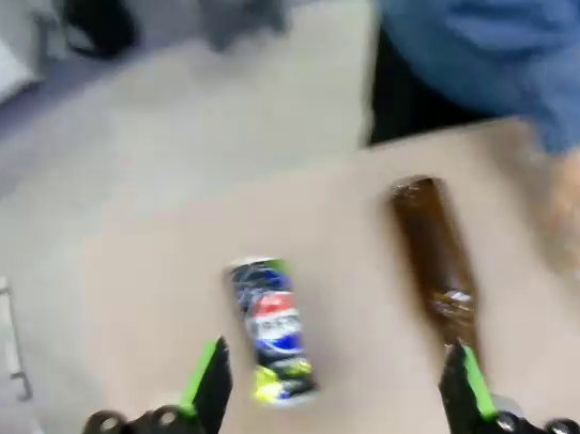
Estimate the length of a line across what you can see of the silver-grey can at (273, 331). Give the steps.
True size ≈ 3.9 cm
Edge pixels: (247, 337), (300, 326)
Size in the image = √((300 − 247)² + (337 − 326)²) = 54 px
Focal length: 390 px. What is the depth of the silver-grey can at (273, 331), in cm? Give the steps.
Depth = focal length × true size / size in the image = 390 × 3.9 / 54 = 28.2 cm
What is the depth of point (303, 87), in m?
1.31
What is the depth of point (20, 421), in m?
1.06
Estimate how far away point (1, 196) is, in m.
1.27
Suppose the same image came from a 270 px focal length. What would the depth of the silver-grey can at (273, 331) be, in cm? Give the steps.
Depth = focal length × true size / size in the image = 270 × 3.9 / 54 = 19.5 cm
